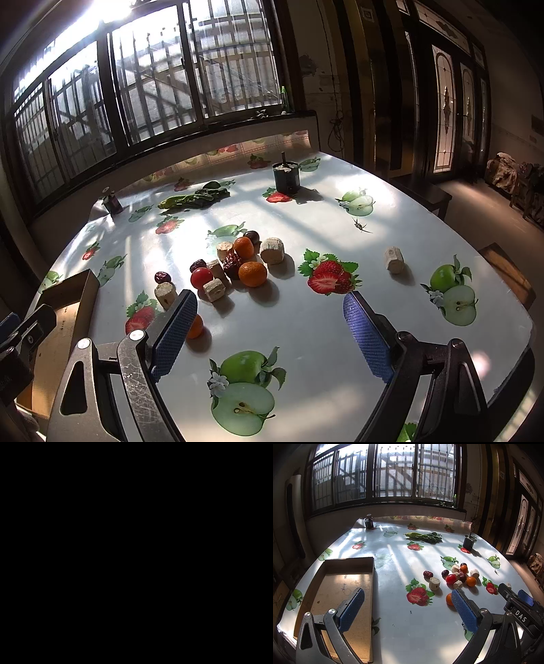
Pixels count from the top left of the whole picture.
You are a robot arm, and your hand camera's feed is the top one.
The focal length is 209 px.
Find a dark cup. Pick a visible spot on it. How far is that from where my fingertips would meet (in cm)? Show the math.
Where the fingertips would meet: pixel (270, 292), depth ≈ 12.9 cm
Dark cup: pixel (287, 177), depth ≈ 45.0 cm
Forward = object depth − fingertip depth = 45.0 − 12.9 = 32.1 cm
Right of the fingertips ≈ 3.9 cm
Down from the fingertips ≈ -16.4 cm
Distance = √(forward² + right² + down²) = √(32.1² + 3.9² + (-16.4)²) = 36.3 cm
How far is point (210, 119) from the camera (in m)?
1.232
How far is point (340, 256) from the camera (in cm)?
28.3
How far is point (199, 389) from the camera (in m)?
0.160
